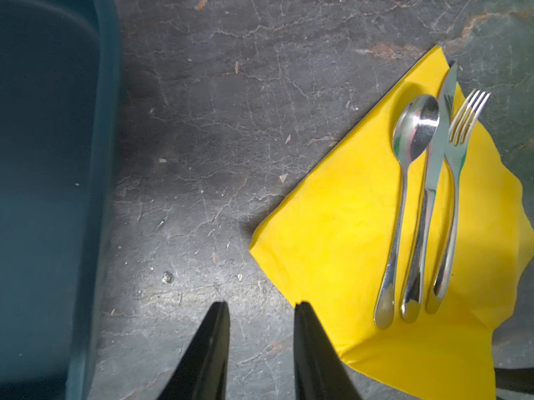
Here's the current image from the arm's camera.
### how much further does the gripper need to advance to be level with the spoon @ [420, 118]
0.121m

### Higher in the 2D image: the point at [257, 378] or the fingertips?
The fingertips

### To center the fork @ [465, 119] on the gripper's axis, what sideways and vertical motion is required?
Right: 0.165m, up: 0.023m

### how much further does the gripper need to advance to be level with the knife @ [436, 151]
0.126m

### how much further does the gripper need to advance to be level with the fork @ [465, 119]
0.141m

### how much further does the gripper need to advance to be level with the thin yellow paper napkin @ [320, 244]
0.084m

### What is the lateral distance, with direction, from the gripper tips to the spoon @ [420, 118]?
Right: 0.116m

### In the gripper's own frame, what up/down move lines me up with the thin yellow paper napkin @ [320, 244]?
Down: 0.042m

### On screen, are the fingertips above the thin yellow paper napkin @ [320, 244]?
No

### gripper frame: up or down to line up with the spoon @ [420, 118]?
Up

